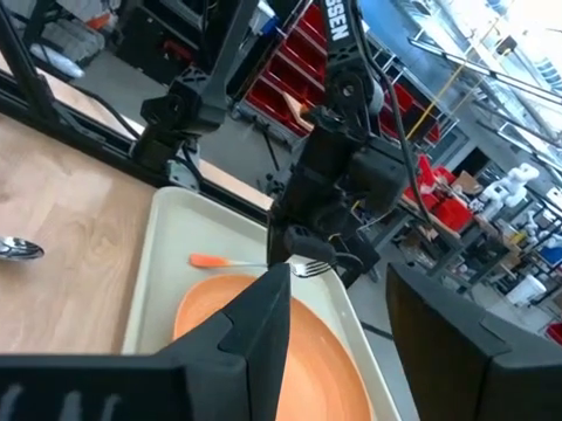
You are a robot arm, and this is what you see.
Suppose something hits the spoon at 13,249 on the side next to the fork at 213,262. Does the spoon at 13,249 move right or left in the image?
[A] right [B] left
B

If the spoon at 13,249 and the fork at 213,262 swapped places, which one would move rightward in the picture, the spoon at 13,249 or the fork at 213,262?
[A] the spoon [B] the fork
A

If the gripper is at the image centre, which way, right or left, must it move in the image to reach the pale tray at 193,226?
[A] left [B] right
A

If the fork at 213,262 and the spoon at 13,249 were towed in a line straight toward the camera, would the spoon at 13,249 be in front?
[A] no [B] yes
B

